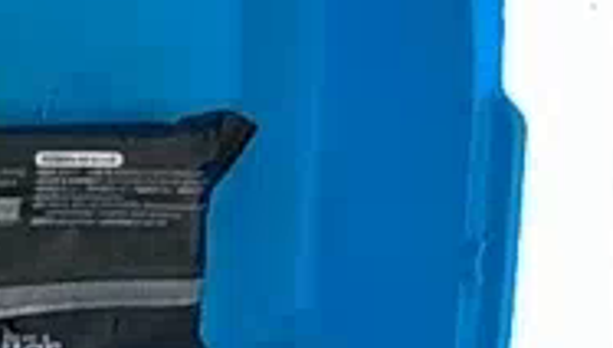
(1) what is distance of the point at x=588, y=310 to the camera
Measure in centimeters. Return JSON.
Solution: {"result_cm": 37.7}
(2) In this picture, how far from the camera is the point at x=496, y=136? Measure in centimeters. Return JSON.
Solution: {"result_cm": 22.8}
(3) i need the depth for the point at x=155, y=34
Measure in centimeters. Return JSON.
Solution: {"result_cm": 23.2}
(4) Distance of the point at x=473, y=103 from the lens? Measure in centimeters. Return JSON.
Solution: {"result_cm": 22.7}
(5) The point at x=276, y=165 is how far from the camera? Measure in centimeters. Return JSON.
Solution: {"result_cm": 25.5}
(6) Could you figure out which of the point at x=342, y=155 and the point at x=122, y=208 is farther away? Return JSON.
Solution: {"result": "point at x=342, y=155"}
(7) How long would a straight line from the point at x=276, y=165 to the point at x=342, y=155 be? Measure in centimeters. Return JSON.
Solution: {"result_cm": 2.3}
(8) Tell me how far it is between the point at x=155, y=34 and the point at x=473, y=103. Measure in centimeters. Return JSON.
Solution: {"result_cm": 10.3}
